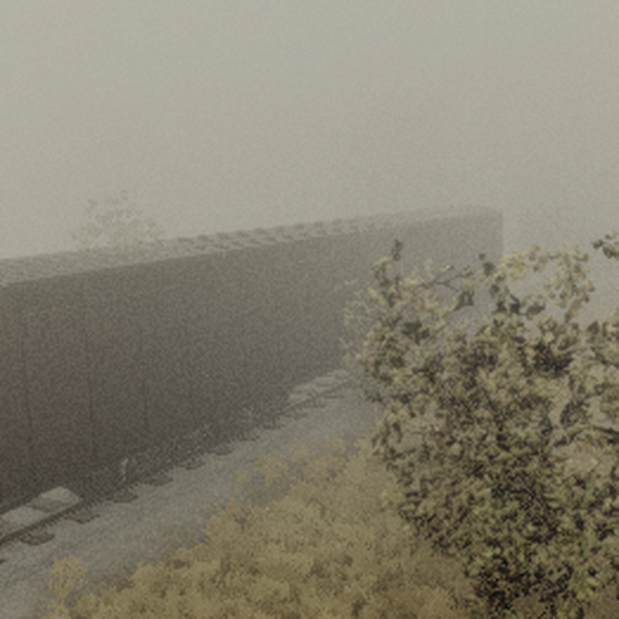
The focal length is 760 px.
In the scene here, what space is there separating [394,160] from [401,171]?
5645 millimetres

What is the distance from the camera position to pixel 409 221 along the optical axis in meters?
24.7

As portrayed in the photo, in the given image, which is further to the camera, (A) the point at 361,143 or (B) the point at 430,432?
(A) the point at 361,143

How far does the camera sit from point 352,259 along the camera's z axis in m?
21.5

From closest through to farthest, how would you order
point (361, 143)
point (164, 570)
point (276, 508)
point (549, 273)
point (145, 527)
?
point (164, 570), point (145, 527), point (276, 508), point (549, 273), point (361, 143)

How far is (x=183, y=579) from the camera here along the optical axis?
1322cm

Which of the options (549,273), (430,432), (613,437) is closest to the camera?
(613,437)

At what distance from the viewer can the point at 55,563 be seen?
1226 centimetres

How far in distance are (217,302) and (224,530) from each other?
485 cm

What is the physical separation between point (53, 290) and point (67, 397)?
1.92 metres

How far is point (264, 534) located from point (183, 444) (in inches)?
124

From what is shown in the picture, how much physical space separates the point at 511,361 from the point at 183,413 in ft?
27.3

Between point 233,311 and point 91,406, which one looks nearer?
point 91,406

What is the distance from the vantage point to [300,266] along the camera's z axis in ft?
63.4

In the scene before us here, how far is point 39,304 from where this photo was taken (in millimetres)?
12770

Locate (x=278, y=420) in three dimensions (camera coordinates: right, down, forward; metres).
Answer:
(-0.87, 2.88, 20.41)

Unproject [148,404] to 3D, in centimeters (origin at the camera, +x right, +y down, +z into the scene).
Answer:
(-322, 183, 1506)

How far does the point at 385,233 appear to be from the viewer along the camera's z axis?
2301 cm

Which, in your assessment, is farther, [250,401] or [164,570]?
[250,401]

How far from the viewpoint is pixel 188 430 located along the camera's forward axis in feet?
52.8

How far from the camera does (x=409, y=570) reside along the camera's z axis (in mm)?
12980

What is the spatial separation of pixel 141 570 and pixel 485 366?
6820mm

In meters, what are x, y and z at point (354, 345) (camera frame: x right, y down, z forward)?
(1.15, 0.88, 20.50)
